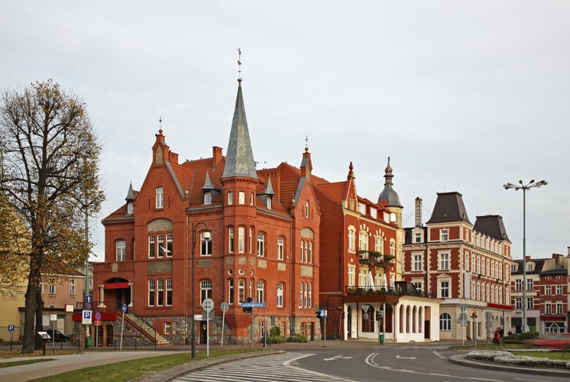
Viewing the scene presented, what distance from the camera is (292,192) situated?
65.5m

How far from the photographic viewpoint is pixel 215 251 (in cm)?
5831

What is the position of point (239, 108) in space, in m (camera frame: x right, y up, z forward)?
(-3.57, 6.50, 59.88)

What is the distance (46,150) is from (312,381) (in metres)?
26.6

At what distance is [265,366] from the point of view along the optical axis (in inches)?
1193

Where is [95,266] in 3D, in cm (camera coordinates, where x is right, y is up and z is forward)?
(-1576, -625, 6334)

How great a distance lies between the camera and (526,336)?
4966 cm

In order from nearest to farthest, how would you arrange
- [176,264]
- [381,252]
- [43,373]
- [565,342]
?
1. [43,373]
2. [565,342]
3. [176,264]
4. [381,252]

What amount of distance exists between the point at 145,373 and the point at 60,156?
21226 mm

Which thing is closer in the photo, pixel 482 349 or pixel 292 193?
pixel 482 349

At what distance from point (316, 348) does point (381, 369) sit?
71.3ft

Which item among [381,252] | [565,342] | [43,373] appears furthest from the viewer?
[381,252]

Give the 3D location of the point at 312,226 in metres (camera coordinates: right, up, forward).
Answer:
(2.36, -3.09, 66.38)

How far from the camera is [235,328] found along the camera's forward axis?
55.8 metres

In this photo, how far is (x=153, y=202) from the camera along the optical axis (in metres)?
61.6

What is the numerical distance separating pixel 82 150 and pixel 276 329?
2291cm

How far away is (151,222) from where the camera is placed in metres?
61.8

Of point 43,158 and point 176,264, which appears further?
point 176,264

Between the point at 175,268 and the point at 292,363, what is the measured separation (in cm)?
2884

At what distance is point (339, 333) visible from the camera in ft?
220

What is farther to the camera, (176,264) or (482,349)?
(176,264)

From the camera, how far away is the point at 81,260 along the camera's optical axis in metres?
41.9

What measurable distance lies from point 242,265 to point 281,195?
10807 mm
